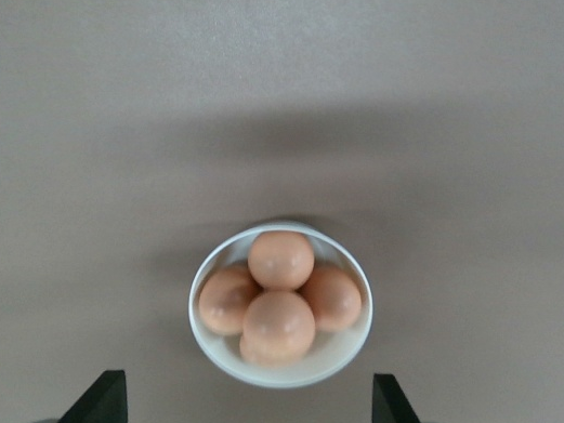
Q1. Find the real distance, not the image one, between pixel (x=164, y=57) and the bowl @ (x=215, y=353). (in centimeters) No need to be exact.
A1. 20 cm

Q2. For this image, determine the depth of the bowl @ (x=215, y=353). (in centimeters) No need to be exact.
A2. 29 cm

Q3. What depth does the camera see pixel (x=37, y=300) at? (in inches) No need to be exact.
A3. 13 in

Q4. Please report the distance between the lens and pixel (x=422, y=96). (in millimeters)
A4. 276 mm

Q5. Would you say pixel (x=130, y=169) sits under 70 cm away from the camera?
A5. Yes

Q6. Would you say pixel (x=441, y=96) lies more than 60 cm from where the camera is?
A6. No

